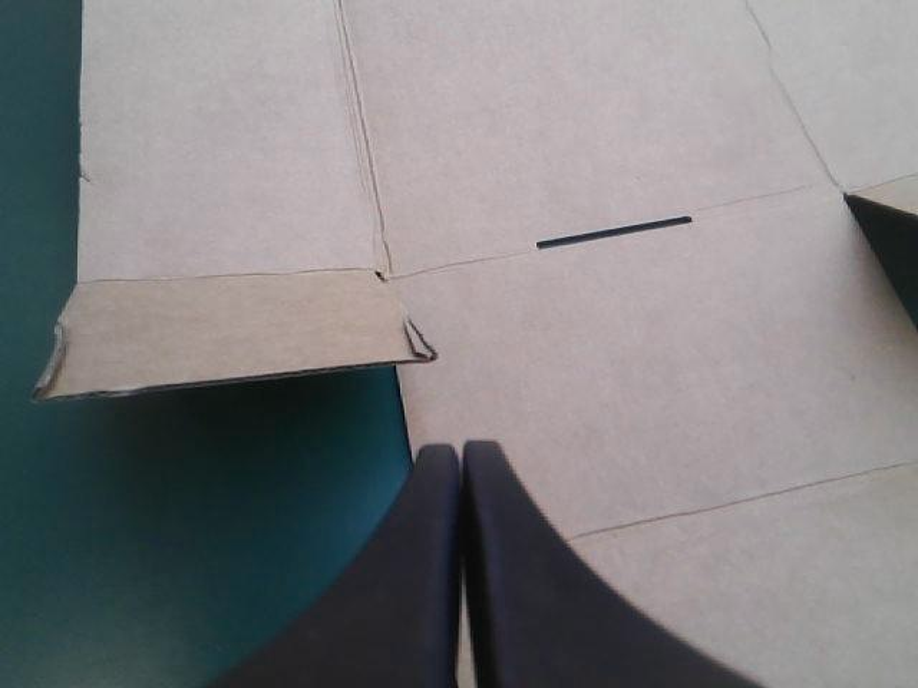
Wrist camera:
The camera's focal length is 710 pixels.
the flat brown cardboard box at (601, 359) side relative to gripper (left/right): right
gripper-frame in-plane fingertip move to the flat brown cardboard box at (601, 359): right 50 mm / down 30 mm
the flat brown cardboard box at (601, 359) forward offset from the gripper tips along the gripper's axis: 118 mm
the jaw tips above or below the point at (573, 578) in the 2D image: above
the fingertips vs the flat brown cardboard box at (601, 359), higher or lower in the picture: lower
